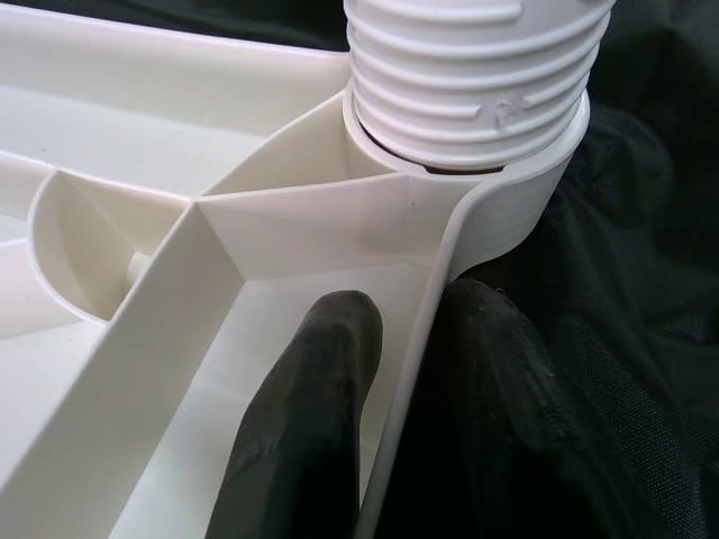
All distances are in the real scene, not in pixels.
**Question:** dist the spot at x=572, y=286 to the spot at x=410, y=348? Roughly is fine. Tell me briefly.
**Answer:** Around 61 millimetres, point to point.

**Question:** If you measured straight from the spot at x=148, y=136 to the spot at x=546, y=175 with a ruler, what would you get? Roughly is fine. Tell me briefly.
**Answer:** Straight line: 157 millimetres.

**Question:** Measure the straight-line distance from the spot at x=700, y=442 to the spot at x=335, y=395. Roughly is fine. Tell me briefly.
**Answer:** Straight line: 79 millimetres.

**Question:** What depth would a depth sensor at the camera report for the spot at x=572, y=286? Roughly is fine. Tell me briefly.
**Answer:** 114 millimetres.

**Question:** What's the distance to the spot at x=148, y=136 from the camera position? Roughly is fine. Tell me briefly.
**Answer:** The spot at x=148, y=136 sits about 184 millimetres away.

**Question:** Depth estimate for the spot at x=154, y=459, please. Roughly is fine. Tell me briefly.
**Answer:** I'd estimate 116 millimetres.

